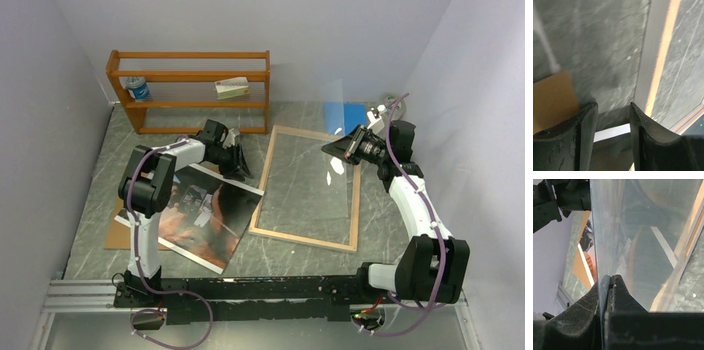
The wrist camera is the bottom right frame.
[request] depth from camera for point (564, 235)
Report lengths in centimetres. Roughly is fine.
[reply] 92
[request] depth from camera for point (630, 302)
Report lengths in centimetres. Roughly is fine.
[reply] 10
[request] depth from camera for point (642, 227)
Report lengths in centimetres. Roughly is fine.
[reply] 41
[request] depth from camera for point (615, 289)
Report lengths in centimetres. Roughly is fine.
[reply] 11
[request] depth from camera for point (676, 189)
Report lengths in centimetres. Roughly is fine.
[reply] 40
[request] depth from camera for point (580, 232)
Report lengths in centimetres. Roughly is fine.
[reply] 84
